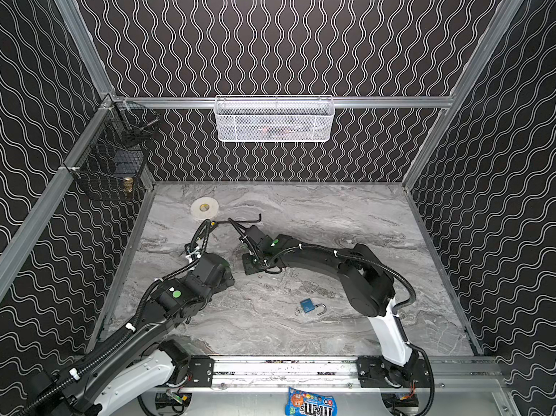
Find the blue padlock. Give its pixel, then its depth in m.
(307, 305), 0.874 m
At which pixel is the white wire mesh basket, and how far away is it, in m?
(272, 118), 0.615 m
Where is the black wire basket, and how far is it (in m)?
(109, 163), 0.956 m
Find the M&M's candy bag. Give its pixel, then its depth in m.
(299, 402), 0.701 m
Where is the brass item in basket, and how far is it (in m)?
(128, 181), 0.826 m
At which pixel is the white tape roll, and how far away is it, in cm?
(203, 208), 112.9 cm
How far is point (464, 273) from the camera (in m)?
0.904
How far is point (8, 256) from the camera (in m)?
0.550
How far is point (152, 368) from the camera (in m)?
0.593
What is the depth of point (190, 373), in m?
0.751
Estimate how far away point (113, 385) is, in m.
0.514
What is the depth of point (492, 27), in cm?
76.7
